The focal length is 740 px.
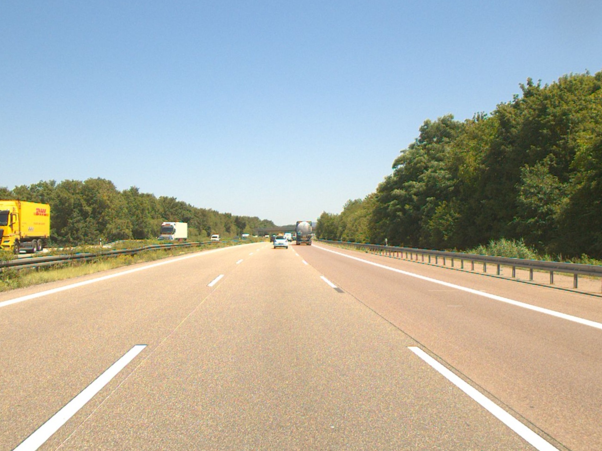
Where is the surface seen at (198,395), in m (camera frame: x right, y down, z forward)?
(-0.99, 1.56, 7.14)

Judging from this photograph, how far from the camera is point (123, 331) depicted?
11.6 m

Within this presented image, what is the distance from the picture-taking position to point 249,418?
6.24 m

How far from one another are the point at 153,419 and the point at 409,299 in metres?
12.8

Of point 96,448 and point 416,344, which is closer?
point 96,448

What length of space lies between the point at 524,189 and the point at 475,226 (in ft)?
39.3

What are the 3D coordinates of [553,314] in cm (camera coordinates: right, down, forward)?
(516, 174, 1535)

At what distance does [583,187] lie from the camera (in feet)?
134

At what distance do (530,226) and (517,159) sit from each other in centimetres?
809

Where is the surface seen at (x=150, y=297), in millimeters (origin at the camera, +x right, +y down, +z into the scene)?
(-3659, 1668, 17948)

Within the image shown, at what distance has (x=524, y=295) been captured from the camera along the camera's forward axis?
20.1 m

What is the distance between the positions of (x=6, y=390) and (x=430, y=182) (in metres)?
69.0

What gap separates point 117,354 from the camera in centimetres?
947

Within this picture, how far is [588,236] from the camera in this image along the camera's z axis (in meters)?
41.7

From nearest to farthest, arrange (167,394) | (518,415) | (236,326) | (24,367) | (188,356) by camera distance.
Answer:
(518,415) → (167,394) → (24,367) → (188,356) → (236,326)

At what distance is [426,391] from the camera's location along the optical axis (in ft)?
24.8

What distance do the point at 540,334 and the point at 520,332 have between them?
338mm

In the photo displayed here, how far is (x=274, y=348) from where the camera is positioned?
10.1 meters

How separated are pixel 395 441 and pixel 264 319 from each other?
817cm

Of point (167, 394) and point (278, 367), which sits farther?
point (278, 367)

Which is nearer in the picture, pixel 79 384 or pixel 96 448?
pixel 96 448

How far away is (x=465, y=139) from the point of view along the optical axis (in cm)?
7321

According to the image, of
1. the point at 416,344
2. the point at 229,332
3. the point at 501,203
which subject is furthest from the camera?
the point at 501,203
